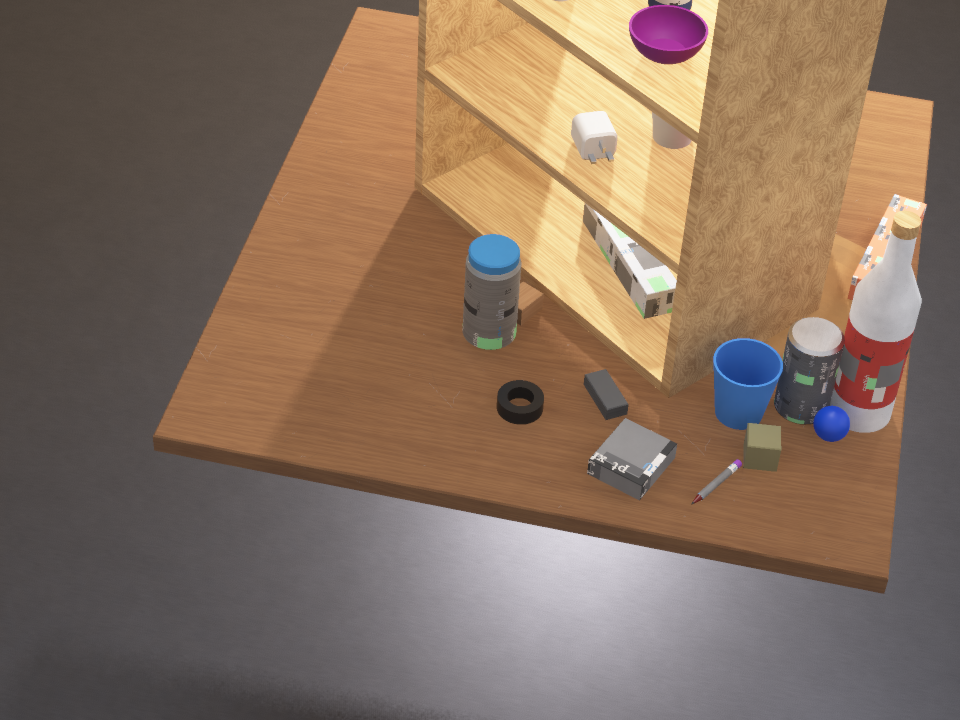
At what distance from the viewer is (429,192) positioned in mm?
2618

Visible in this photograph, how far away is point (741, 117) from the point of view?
83.51 inches

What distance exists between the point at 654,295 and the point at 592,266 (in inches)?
4.81

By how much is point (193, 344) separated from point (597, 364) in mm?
1138

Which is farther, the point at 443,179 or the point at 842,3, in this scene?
the point at 443,179

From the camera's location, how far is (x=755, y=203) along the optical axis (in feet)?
7.370

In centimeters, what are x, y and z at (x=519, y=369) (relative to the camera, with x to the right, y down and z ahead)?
(4.8, 1.2, 240.6)

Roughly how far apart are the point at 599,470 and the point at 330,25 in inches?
79.11

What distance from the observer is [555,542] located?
10.105 ft

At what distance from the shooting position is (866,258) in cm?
251.9

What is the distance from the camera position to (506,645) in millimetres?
2932

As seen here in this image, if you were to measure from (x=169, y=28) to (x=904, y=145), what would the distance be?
1.800 meters

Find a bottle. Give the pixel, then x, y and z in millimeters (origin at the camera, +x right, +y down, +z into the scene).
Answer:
[880,332], at (456, -31, 2241)

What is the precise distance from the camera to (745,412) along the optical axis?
2.321 meters

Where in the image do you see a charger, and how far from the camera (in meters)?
(594, 136), 2.348 meters

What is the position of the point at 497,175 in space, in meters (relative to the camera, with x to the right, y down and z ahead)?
(0.023, -0.248, 2.646)

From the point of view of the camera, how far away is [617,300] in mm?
2477

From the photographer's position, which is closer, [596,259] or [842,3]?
[842,3]

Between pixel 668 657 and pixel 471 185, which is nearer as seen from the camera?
pixel 471 185
